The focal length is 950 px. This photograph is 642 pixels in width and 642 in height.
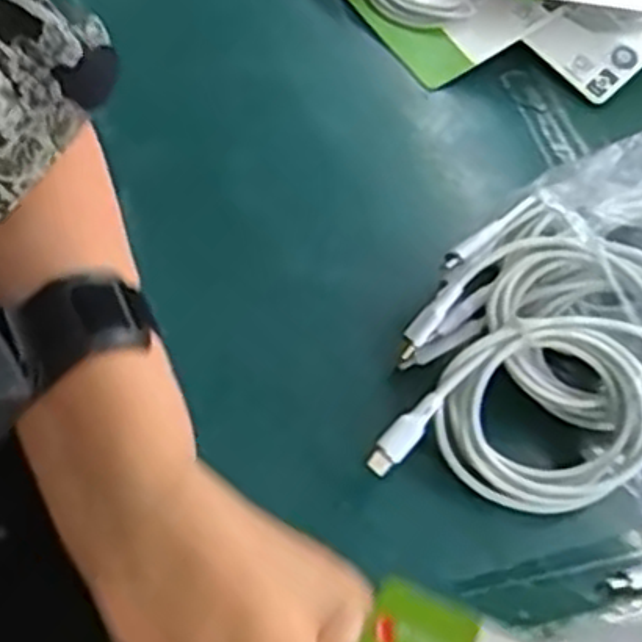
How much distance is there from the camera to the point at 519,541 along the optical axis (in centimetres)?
44.0

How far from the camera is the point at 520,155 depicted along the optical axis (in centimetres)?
54.8

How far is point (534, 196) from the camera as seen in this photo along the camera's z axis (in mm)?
473

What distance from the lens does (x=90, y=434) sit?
33.0cm

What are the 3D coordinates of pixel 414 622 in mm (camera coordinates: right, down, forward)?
(27, 94, 329)

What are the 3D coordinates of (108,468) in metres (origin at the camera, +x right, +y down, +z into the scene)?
(-0.073, 0.050, 0.325)

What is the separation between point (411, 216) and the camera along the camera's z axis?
1.668 ft

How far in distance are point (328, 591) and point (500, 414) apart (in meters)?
0.166

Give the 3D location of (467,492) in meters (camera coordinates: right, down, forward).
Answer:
(0.060, 0.072, 0.443)

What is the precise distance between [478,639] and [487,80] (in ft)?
1.148

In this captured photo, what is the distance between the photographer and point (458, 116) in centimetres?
55.9

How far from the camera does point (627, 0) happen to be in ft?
1.810

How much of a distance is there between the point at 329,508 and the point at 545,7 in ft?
1.085

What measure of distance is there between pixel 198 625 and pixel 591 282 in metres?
0.237

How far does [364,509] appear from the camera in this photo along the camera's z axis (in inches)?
16.68

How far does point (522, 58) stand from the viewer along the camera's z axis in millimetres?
575
